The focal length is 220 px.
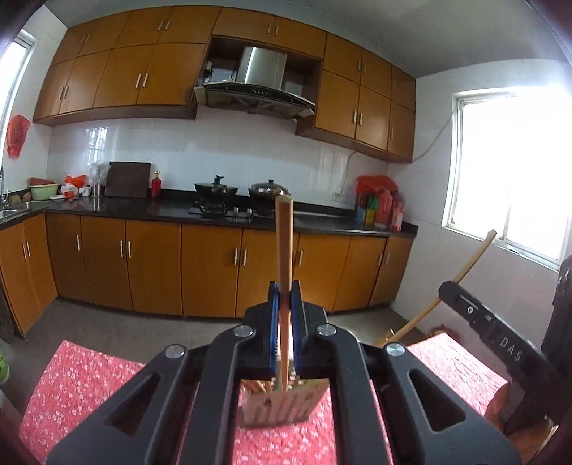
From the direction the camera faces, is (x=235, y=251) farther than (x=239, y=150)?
No

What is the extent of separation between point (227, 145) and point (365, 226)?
4.439ft

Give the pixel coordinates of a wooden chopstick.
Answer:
(284, 247)

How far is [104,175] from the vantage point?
1342mm

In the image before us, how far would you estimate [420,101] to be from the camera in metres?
1.684

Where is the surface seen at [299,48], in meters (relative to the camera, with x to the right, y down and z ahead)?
(0.108, -1.441, 1.303)

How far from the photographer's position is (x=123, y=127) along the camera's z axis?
137.1 cm

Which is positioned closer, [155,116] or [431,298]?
[155,116]

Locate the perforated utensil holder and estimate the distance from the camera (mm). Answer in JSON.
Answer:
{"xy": [285, 407], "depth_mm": 277}

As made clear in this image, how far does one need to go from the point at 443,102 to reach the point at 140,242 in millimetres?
2717

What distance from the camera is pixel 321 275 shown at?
1622mm

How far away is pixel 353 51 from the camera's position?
1419mm

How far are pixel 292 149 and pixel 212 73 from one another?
39.97 inches

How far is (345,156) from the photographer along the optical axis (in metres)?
2.062

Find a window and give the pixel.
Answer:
(508, 178)

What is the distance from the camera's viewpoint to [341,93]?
1.507m

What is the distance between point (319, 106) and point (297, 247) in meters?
1.074

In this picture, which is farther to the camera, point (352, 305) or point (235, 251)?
point (352, 305)

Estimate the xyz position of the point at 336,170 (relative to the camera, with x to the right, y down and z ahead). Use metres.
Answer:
(0.492, -0.606, 2.065)

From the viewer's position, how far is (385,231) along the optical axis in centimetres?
175.5
